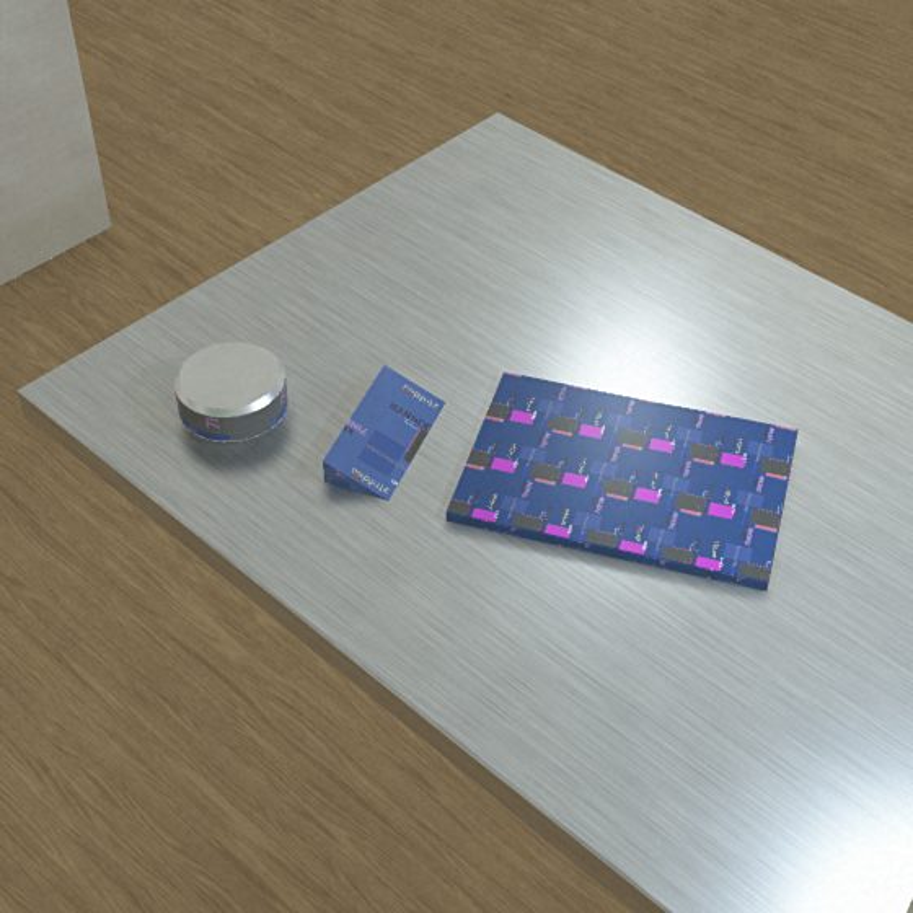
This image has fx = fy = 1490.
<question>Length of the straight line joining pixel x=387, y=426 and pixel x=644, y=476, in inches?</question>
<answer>About 8 inches.</answer>
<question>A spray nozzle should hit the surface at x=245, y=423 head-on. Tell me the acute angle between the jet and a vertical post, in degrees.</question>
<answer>About 89°.</answer>
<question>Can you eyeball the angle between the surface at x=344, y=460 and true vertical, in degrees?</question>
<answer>About 67°.</answer>
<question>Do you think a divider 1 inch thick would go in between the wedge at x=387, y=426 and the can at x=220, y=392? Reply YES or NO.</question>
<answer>YES.</answer>
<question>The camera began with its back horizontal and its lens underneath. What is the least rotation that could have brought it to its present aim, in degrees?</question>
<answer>About 45°.</answer>
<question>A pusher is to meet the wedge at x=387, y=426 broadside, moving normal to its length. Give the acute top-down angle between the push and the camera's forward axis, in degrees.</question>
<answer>About 69°.</answer>
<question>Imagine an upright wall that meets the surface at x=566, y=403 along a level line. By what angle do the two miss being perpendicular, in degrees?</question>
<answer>About 0°.</answer>
